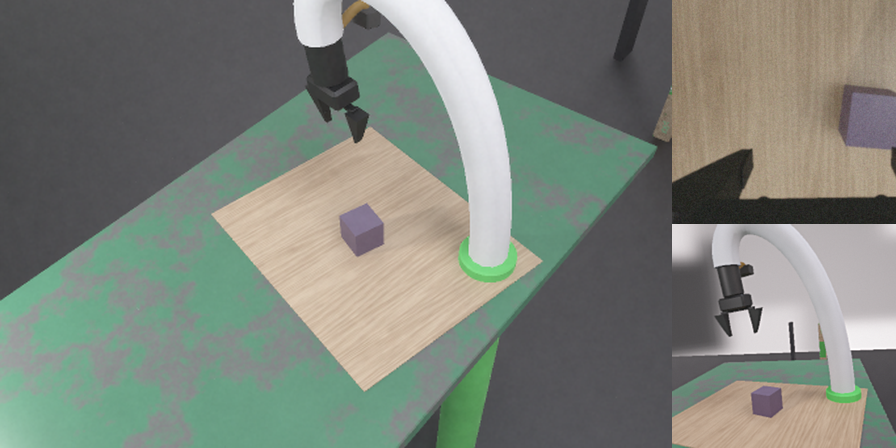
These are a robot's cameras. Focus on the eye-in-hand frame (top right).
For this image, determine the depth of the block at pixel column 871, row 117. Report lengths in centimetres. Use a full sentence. The range from the camera to the block at pixel column 871, row 117 is 28.8 centimetres.
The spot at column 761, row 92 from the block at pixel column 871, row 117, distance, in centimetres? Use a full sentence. Measured in 3D, the distance from the spot at column 761, row 92 to the block at pixel column 871, row 117 is 12.2 centimetres.
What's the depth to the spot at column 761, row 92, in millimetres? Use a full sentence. Measured from the camera, the spot at column 761, row 92 is 339 millimetres away.
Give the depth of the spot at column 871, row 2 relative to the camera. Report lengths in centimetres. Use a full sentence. The estimated depth of the spot at column 871, row 2 from the camera is 31.2 centimetres.
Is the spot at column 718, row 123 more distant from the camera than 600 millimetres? No
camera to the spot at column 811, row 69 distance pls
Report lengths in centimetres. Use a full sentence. The spot at column 811, row 69 is at a depth of 33.1 centimetres.
